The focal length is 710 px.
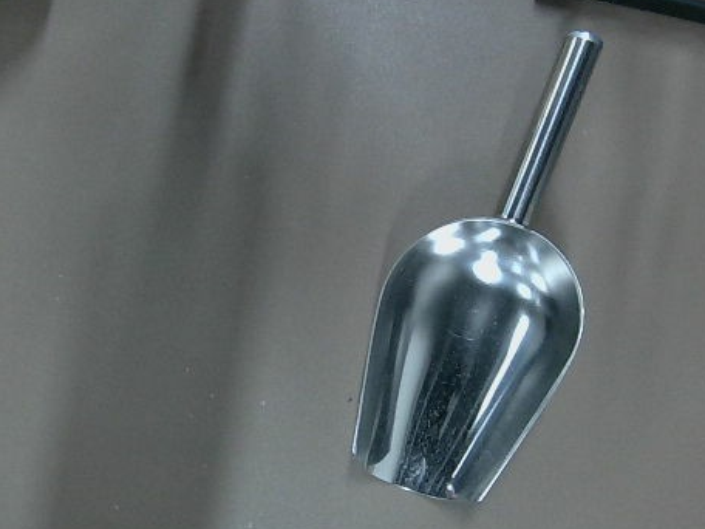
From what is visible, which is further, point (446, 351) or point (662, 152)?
point (662, 152)

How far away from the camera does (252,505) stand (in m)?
0.37

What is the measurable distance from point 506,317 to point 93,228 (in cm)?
22.0

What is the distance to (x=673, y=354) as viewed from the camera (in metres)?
0.38

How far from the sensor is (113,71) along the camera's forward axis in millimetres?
385

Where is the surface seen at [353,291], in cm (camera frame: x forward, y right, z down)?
(38.1, 0.0, 1.5)

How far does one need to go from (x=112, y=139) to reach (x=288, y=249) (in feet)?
0.36

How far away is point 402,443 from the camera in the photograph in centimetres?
36.1

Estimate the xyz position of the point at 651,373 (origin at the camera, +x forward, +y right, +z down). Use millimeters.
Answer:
(382, 160, 58)

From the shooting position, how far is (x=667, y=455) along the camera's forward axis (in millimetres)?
379

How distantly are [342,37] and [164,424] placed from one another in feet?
0.75

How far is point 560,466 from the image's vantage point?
0.38m

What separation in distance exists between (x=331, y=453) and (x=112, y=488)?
11.6 centimetres

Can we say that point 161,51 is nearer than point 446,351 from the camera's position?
No

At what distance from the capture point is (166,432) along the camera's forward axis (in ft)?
1.22

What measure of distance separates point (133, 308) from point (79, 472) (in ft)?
0.29

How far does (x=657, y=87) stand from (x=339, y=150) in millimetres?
177

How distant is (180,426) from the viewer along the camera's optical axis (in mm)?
373

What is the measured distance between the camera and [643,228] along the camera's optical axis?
1.273 ft

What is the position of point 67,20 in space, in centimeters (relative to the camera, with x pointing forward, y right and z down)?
(38.5, -15.3, -13.0)

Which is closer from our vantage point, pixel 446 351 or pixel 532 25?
pixel 446 351
